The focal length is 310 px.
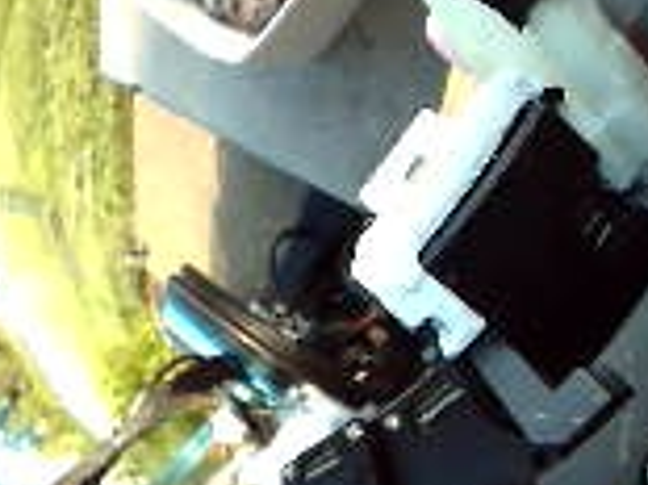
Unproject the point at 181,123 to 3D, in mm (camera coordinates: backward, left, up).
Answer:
(-1212, 607, 501)

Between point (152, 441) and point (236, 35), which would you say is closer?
point (236, 35)

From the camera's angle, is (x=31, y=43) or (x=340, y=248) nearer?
(x=340, y=248)

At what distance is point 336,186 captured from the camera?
18.12 inches

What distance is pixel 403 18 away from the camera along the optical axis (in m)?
0.296

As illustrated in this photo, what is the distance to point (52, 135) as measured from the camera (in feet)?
5.927

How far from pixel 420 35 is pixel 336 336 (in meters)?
0.518

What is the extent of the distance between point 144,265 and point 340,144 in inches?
80.99

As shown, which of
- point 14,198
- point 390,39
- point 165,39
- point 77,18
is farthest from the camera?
point 14,198

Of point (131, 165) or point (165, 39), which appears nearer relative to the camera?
point (165, 39)

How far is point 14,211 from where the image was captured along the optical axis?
1421 mm

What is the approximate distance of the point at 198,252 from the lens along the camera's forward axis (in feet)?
5.358

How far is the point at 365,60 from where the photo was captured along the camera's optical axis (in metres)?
0.340

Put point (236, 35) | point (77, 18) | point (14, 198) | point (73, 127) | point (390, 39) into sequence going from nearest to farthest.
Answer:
point (236, 35) → point (390, 39) → point (77, 18) → point (14, 198) → point (73, 127)

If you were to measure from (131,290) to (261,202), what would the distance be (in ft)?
5.688

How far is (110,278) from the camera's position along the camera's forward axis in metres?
2.364

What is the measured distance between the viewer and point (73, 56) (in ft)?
4.182

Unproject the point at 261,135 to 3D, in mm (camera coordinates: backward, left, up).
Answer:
(-462, 94, 162)

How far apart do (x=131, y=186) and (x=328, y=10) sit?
5.816 feet

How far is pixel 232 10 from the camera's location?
25.8 centimetres

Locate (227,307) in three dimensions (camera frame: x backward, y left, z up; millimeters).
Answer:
(-439, 132, -95)

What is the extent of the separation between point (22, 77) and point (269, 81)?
2.948 metres

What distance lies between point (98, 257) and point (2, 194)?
1104 mm
